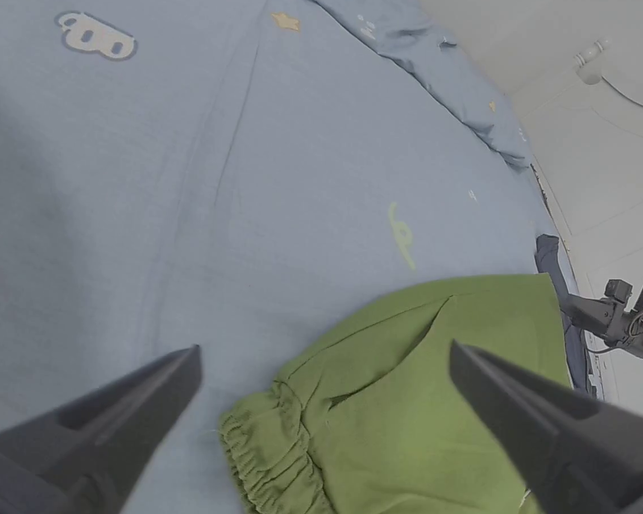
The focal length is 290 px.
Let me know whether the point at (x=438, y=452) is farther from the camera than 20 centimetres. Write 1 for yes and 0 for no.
0
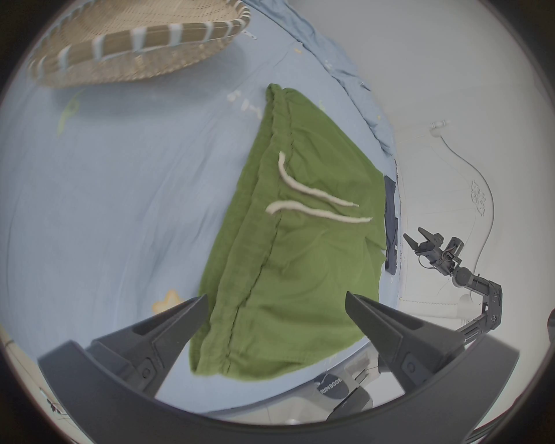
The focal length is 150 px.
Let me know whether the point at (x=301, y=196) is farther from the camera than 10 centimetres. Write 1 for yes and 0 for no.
1
